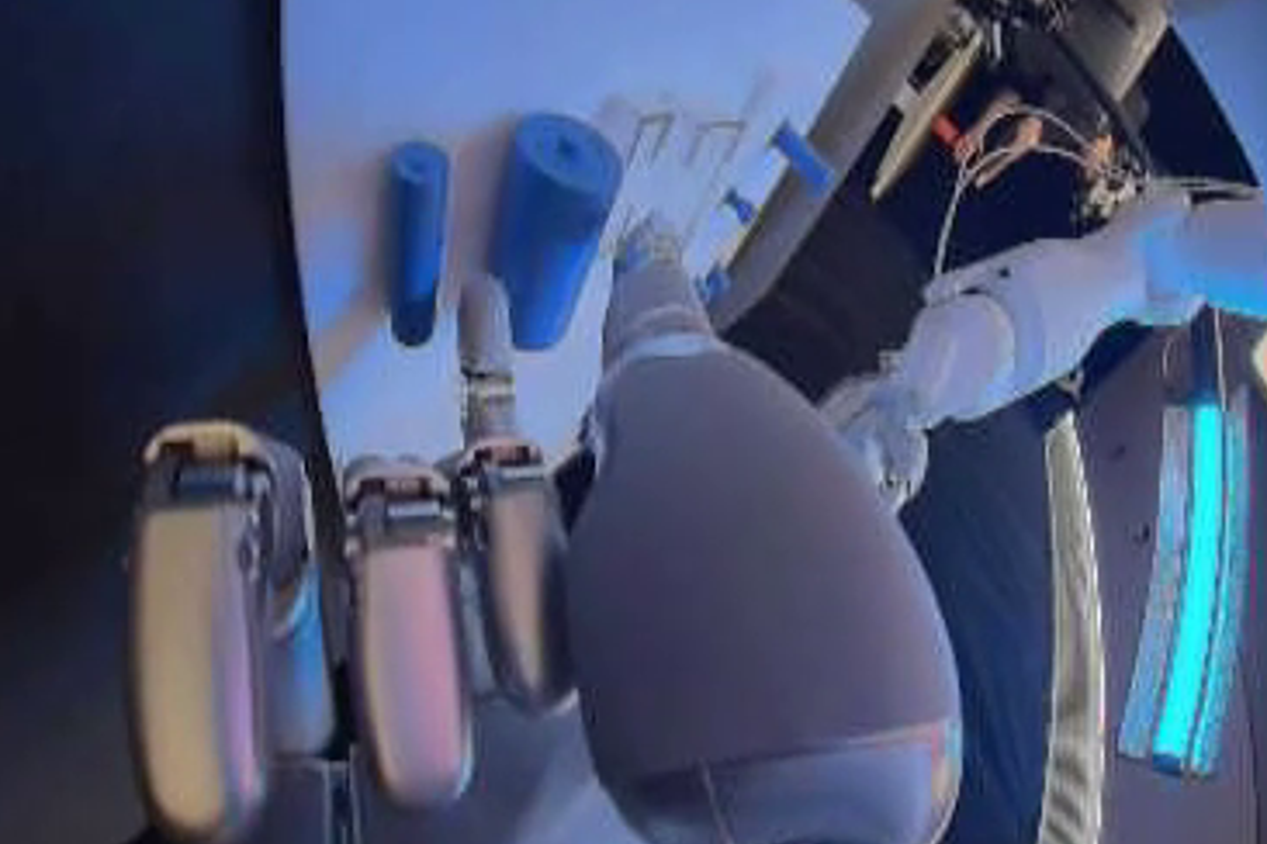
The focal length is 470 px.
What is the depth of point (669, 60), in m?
0.153
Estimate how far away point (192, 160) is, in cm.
6.7
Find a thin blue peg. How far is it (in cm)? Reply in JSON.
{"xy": [420, 236], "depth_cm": 10.6}
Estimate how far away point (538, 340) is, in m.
0.158
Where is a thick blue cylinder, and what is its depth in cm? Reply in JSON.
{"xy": [552, 226], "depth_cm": 12.5}
